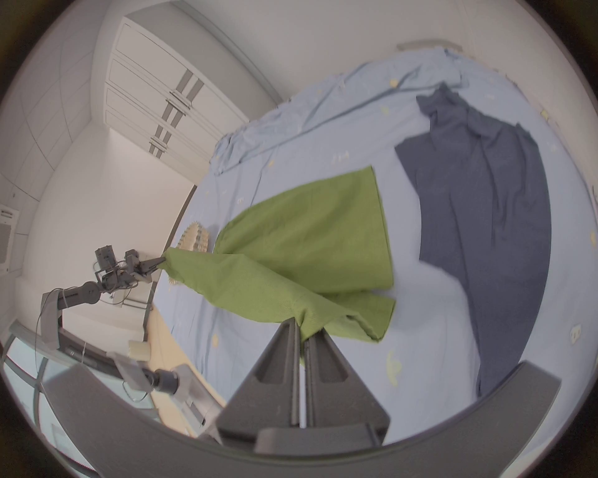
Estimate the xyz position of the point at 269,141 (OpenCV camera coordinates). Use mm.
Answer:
(-133, -447, 667)

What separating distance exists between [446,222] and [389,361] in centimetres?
22.8

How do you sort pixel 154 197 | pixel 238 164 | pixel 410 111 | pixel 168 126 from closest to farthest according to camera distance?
1. pixel 410 111
2. pixel 238 164
3. pixel 168 126
4. pixel 154 197

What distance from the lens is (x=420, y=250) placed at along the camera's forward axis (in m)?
0.21

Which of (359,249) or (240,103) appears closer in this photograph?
(359,249)

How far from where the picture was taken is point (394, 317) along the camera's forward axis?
0.20 metres

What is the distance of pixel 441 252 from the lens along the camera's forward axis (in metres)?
0.19

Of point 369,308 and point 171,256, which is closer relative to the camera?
point 369,308

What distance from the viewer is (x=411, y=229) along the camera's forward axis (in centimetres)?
23.6

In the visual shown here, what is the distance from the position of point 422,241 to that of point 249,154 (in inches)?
32.45

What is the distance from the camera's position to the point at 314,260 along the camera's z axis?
0.30 metres

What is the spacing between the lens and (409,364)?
0.528 feet

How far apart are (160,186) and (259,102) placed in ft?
9.58

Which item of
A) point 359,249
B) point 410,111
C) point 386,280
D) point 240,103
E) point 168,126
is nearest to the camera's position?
point 386,280

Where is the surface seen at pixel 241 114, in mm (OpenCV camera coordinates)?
(-448, -981, 1036)

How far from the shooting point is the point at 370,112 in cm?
40.5

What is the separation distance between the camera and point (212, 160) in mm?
1049

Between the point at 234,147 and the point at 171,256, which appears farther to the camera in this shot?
the point at 234,147

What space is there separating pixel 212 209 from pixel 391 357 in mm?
857

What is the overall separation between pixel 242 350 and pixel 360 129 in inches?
26.06

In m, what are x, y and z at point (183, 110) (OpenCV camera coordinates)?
(-1.003, -1.123, 0.975)

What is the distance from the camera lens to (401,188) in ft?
0.89

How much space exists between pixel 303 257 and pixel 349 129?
1.360ft
